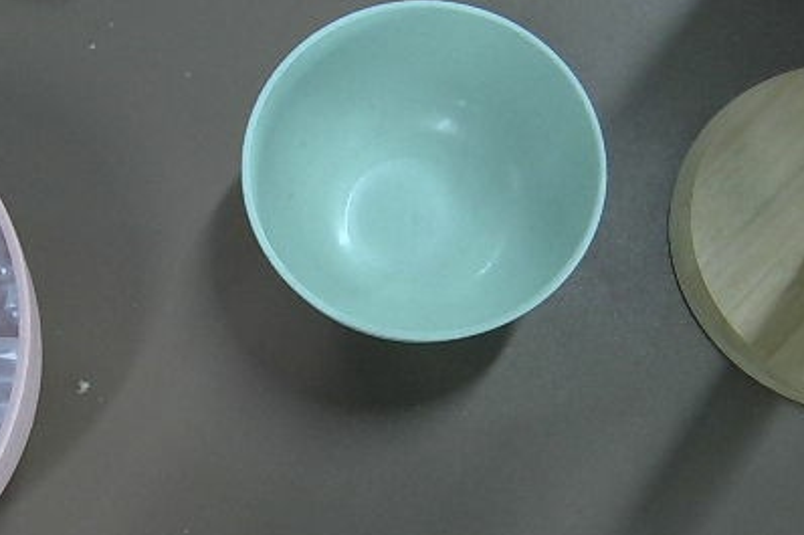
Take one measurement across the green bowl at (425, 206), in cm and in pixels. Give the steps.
Real size ≈ 13.5 cm
Edges: (241, 171), (607, 171)
Size in pixels = 607 − 241 = 366 px
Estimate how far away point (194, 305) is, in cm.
40.0
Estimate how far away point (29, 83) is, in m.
0.424
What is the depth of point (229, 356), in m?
0.395
